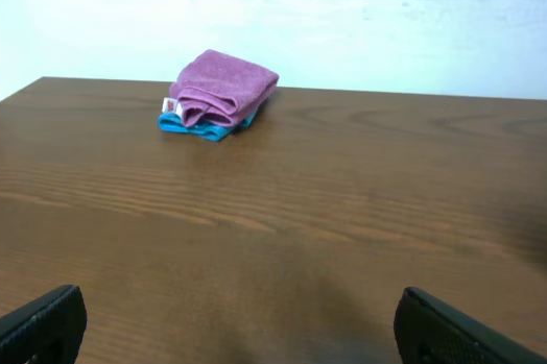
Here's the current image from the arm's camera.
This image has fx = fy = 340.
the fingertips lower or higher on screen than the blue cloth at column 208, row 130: Lower.
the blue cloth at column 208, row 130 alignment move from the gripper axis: Left 4.0 centimetres / down 6.6 centimetres.
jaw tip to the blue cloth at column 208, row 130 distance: 38.4 centimetres.
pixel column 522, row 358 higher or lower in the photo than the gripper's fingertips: Lower.
